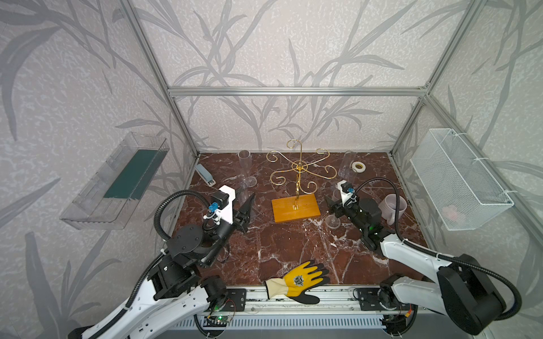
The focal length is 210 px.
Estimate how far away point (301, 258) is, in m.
0.851
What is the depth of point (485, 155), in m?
0.709
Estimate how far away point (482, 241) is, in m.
0.724
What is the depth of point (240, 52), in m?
0.854
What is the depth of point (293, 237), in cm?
90.6
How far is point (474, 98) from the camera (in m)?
0.758
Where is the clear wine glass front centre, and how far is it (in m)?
(345, 172), 1.001 m
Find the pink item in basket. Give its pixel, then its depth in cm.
(449, 212), 75.3 cm
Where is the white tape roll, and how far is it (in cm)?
(361, 170), 115.1 cm
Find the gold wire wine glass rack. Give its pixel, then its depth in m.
(277, 179), 1.108 m
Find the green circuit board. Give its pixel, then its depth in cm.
(224, 319), 71.4 cm
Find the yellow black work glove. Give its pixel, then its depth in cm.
(295, 286), 75.6 cm
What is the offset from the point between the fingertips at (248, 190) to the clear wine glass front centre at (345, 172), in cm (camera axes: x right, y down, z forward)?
38.9, -4.5, 42.3
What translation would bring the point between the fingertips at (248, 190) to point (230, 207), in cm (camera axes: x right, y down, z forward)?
-2.1, 2.7, -10.6
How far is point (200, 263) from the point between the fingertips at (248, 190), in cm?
20.8
